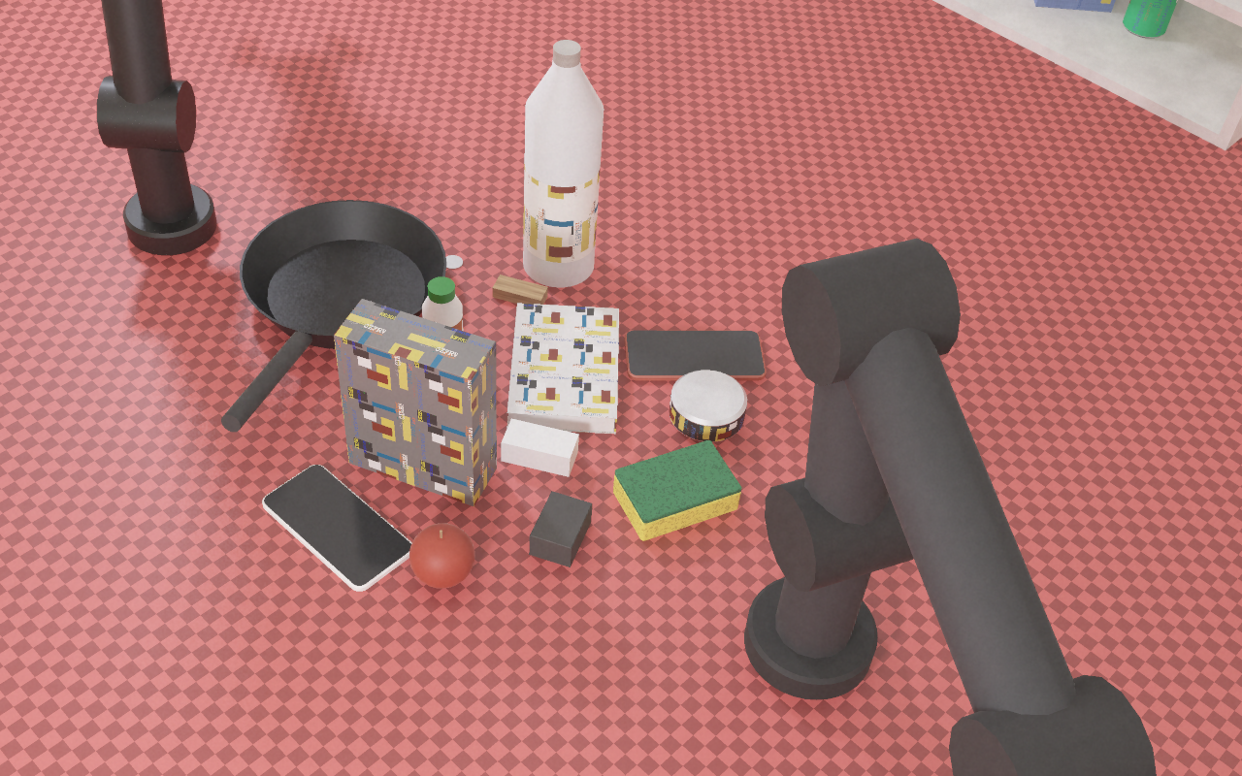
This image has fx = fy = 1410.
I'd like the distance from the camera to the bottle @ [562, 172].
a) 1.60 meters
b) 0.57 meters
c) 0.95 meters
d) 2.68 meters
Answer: a)
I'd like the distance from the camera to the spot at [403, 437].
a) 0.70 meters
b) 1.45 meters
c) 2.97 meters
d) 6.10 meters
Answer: b)
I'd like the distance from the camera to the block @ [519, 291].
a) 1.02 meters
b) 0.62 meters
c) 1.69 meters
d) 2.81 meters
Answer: c)
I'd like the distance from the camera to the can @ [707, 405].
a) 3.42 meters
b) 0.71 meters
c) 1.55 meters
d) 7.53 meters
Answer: c)
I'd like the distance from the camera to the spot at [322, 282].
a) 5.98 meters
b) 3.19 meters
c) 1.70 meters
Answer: c)
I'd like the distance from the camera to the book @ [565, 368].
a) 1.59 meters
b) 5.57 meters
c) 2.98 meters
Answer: a)
